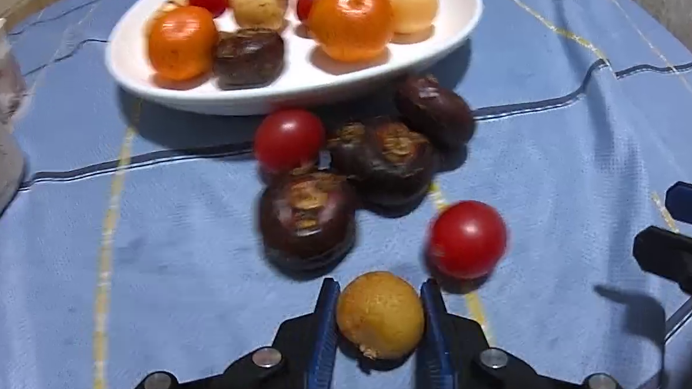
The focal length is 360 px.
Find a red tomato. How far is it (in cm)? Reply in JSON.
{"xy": [467, 242], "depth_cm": 12.1}
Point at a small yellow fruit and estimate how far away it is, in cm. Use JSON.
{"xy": [378, 311], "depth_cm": 10.1}
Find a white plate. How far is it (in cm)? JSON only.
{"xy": [326, 86], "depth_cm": 14.1}
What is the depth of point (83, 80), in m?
0.205
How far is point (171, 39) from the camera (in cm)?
15.8
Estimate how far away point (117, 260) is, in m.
0.131
